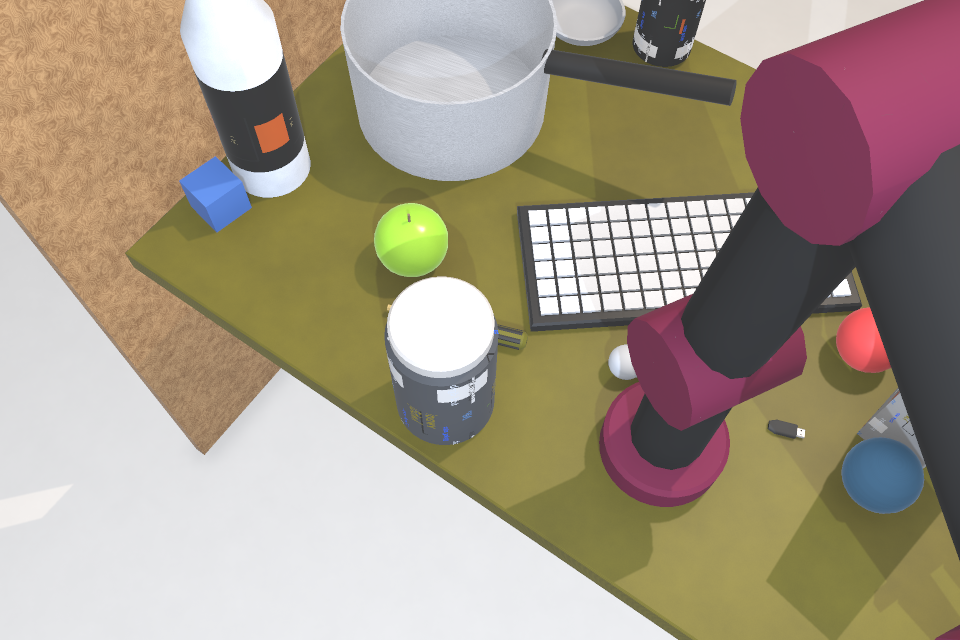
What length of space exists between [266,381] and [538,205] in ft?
3.301

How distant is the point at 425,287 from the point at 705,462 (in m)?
0.266

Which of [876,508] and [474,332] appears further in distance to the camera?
[876,508]

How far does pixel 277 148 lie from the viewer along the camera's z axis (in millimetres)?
822

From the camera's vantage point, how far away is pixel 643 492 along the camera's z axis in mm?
716

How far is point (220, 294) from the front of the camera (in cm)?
82.8

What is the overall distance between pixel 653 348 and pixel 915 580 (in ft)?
1.086

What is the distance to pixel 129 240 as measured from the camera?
115.8 cm

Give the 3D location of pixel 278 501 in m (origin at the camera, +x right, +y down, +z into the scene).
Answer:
(-0.363, 0.327, 1.625)

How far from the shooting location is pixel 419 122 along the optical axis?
814 millimetres

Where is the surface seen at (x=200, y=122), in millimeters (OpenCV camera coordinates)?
(-358, -253, 1154)

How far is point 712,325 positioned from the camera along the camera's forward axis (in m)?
0.513

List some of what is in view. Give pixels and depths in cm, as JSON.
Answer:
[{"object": "plug", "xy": [785, 429], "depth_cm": 76.5}, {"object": "pot", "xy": [471, 68], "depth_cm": 95.3}]

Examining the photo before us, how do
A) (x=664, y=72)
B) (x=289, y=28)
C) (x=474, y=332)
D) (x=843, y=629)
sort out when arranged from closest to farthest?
(x=474, y=332)
(x=843, y=629)
(x=664, y=72)
(x=289, y=28)

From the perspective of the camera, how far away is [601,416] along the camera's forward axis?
776 millimetres

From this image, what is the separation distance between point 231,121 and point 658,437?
1.469 feet

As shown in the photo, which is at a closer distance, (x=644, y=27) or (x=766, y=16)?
(x=644, y=27)

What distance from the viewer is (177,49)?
1050mm
